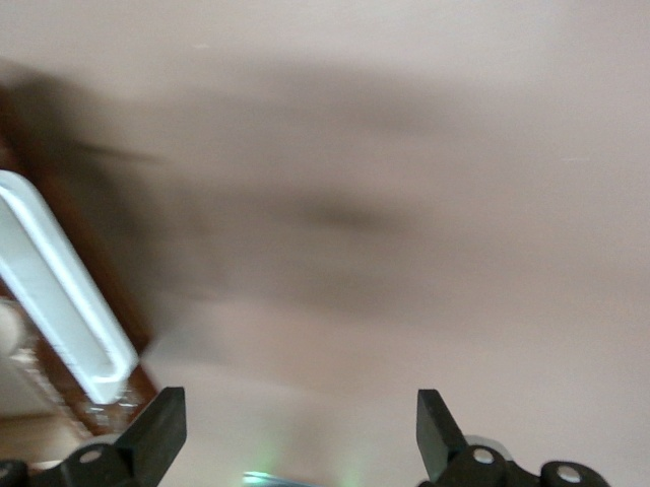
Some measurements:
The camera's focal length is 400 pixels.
Determine if the end effector, advanced 6.4 centimeters along its pointing direction, would still be short of the white handle near 61,294.
Answer: Yep
Please report the left/right offset of the white handle near 61,294 from the gripper.
Answer: 19.4 centimeters left
